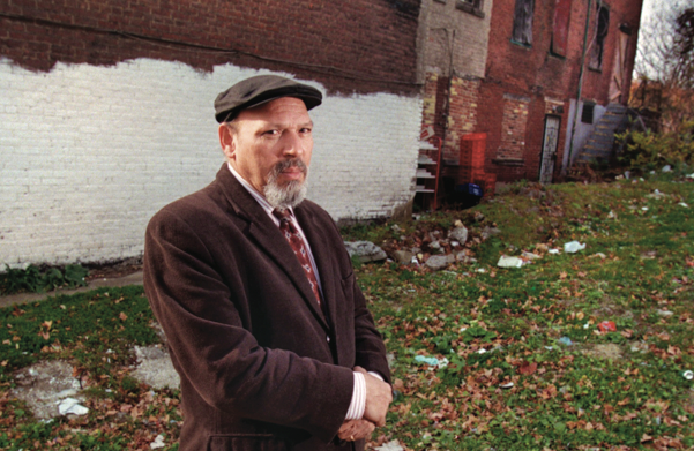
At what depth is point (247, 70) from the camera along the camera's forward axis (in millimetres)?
8250

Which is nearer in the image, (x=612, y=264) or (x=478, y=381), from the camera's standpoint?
(x=478, y=381)

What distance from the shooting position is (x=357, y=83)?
9.72 m

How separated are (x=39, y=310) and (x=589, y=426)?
19.3 feet

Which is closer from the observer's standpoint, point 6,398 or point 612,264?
point 6,398

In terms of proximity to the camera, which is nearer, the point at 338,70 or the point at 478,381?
the point at 478,381

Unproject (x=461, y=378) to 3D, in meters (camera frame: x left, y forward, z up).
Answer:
(-1.16, 4.92, -1.56)

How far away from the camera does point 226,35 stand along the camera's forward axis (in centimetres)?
795

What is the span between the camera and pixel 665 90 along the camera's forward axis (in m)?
20.7

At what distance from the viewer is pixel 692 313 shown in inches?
241

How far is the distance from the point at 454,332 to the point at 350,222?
4.56 metres

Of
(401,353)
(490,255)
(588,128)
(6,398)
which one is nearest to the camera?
(6,398)

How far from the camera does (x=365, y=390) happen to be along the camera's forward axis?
164cm

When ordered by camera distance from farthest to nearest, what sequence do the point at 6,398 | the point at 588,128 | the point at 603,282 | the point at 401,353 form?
1. the point at 588,128
2. the point at 603,282
3. the point at 401,353
4. the point at 6,398

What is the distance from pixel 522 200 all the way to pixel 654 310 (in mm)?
5134

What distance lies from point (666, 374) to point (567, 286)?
90.9 inches

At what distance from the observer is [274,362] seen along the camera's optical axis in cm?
148

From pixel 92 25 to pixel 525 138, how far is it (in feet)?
43.9

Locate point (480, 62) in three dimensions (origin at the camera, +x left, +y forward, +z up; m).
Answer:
(-3.79, 13.84, 4.60)

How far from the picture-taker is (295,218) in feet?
6.50

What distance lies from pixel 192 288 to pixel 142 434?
3.30 meters

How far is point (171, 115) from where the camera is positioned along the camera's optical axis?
7.53 metres

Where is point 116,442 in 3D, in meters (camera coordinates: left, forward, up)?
(1.86, 3.92, -1.75)
